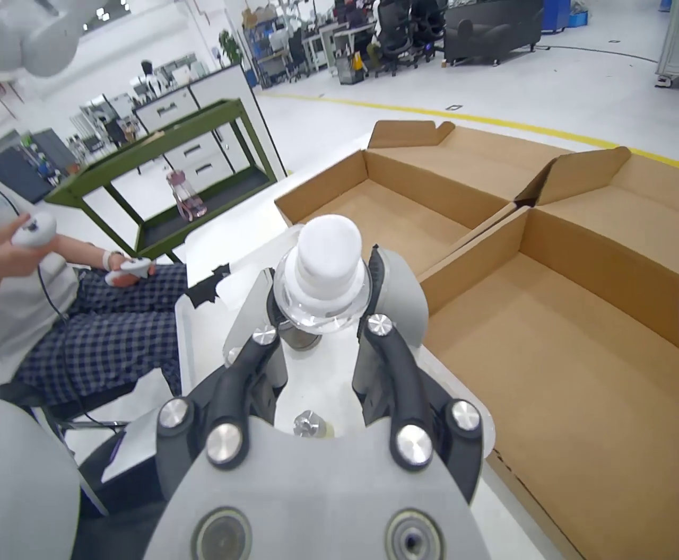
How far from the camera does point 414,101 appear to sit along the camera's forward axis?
8.611 ft

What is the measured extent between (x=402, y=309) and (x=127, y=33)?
703.9 centimetres

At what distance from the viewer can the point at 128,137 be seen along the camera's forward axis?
434.5cm

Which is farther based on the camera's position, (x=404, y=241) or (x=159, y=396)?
(x=159, y=396)

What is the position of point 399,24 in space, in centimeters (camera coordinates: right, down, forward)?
(99.9, -335.5, 325.7)

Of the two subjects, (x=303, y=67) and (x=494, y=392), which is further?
(x=303, y=67)

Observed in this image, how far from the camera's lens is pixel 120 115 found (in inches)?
177.41

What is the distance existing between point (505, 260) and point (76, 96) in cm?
704.1

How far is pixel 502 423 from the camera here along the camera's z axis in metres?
0.206

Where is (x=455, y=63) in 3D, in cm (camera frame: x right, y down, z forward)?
(172.4, -273.7, 317.0)

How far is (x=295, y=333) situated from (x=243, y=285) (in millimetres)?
109

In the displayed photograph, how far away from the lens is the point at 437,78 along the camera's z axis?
9.680 ft

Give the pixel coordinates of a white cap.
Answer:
(328, 250)

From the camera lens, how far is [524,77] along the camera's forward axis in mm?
2275

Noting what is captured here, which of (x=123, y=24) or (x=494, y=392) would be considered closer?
(x=494, y=392)

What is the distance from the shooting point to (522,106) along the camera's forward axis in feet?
6.084

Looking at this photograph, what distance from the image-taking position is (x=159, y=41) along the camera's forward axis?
14.715ft

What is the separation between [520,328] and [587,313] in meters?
0.068
